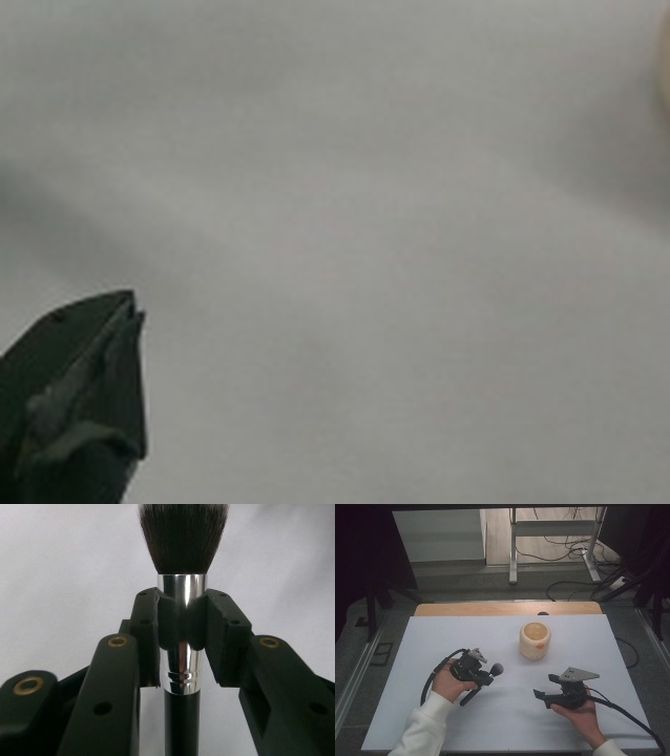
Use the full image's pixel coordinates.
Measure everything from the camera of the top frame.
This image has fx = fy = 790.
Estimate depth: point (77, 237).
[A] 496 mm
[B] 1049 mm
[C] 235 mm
C

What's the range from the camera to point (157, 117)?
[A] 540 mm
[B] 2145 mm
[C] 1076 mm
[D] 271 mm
D

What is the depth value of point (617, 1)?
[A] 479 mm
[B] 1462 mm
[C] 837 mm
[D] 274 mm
D

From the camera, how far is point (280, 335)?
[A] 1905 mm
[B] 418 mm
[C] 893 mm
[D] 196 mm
D

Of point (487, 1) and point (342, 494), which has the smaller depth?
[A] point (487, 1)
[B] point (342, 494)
B

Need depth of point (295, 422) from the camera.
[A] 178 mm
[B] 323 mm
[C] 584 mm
A

